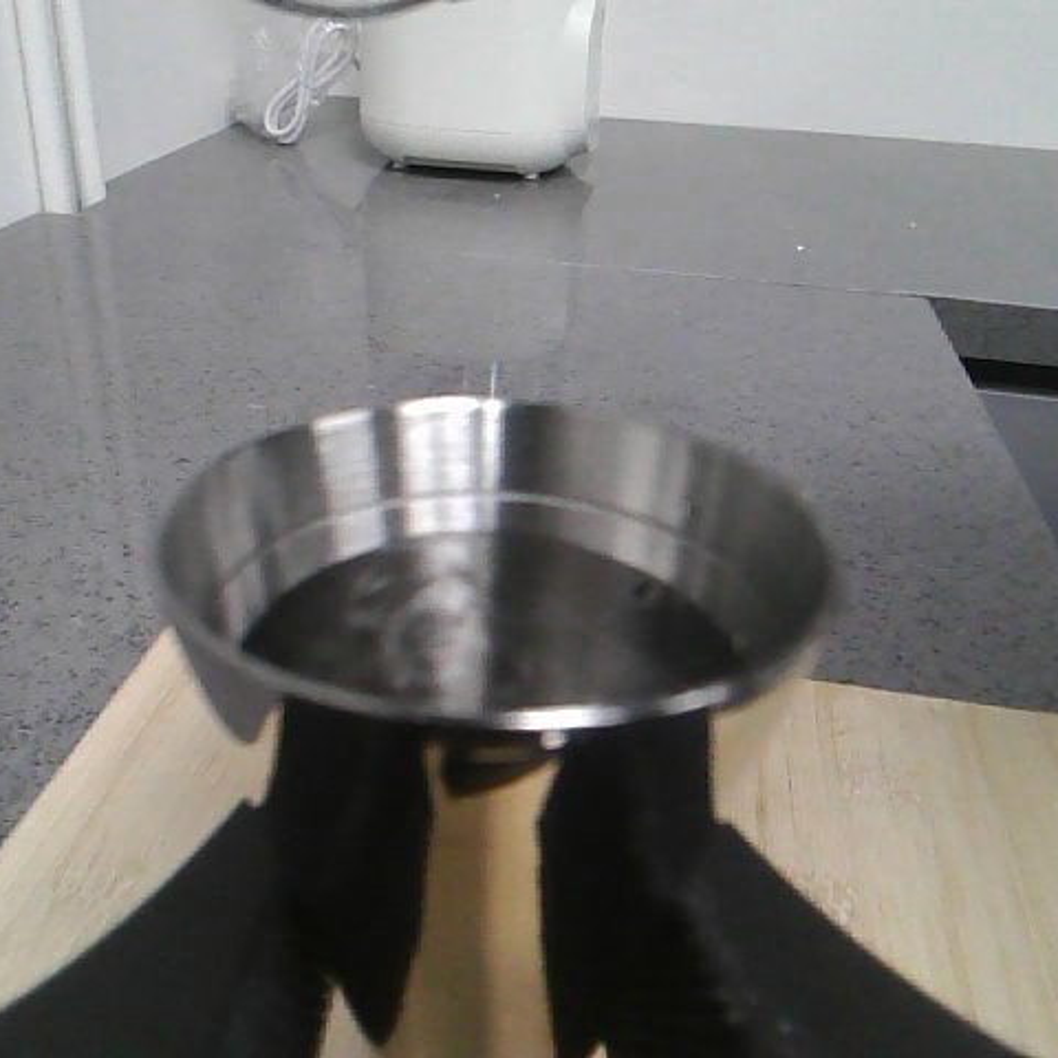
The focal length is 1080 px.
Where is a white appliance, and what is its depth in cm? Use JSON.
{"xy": [468, 82], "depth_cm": 91.4}
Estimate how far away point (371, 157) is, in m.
1.014
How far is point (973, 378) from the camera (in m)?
0.764
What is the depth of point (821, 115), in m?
1.244
